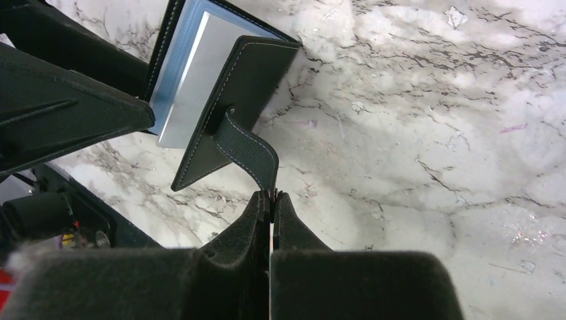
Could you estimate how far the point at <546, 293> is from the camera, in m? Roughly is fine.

0.16

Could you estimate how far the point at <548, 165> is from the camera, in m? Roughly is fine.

0.14

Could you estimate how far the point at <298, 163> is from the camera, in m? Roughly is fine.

0.21

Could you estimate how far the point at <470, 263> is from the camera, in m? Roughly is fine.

0.17

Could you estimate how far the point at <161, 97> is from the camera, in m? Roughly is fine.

0.18

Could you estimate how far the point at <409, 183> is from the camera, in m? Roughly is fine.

0.18

